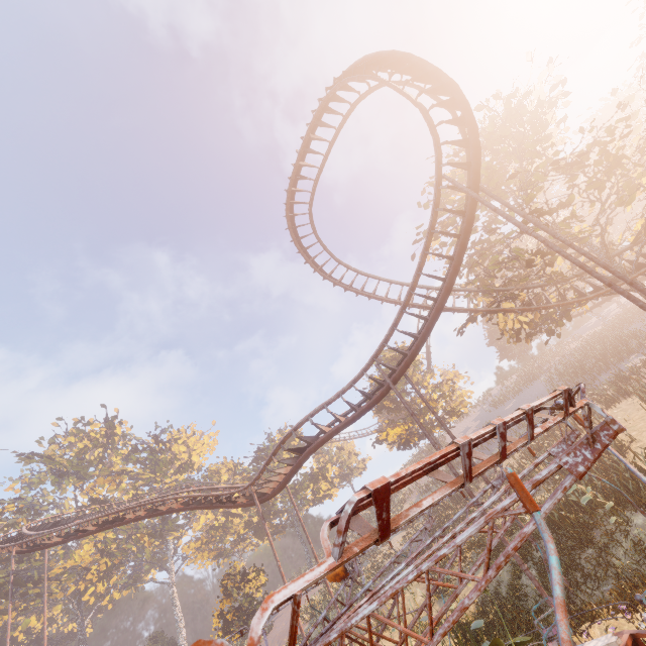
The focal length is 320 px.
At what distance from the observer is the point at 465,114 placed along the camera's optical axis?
12.0m

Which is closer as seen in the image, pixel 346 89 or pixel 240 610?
pixel 346 89

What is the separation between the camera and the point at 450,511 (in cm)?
2956

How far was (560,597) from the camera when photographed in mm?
1107

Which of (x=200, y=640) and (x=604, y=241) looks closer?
(x=200, y=640)

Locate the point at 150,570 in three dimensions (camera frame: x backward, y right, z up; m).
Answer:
(-54.09, -28.82, -41.50)

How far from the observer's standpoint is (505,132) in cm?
2006

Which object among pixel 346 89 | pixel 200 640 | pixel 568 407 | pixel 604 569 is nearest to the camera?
pixel 200 640

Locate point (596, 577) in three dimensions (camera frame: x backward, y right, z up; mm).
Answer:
(-10273, 8684, -8106)

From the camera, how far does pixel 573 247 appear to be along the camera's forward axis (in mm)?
10828

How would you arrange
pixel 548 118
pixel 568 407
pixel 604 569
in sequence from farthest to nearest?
pixel 548 118 > pixel 604 569 > pixel 568 407

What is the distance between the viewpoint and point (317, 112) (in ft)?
57.3

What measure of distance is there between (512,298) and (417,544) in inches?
830

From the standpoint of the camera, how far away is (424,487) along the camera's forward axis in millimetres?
45156

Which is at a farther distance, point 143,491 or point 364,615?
point 143,491

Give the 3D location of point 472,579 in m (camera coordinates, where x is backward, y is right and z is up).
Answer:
(-2.66, 1.23, -2.11)

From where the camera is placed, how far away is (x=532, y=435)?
1.70m

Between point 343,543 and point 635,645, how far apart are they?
910cm

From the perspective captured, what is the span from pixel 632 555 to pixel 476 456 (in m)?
13.1

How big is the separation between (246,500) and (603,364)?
3673 centimetres

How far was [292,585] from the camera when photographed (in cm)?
88

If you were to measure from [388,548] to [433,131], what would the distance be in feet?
121

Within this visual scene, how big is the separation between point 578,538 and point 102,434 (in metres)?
67.9
